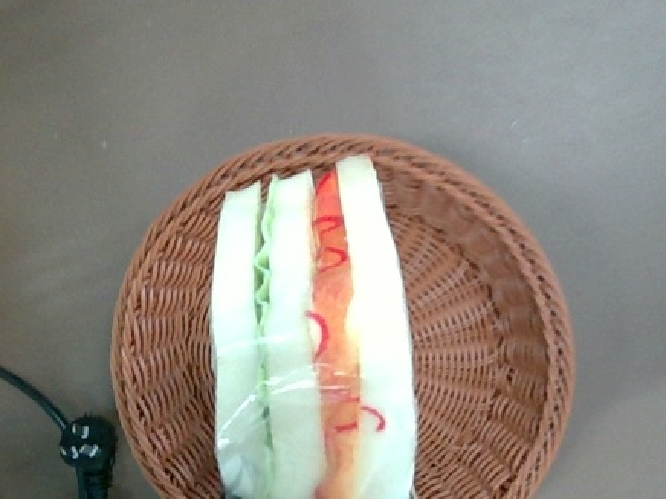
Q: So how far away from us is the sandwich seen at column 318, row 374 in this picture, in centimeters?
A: 13.6cm
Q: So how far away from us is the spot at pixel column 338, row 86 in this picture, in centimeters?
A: 41.1cm
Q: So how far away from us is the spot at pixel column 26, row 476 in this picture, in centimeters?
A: 45.8cm
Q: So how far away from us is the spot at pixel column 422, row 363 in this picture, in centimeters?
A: 39.9cm
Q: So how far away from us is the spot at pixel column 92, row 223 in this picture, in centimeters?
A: 43.8cm
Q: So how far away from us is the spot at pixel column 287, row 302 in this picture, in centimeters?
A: 15.0cm
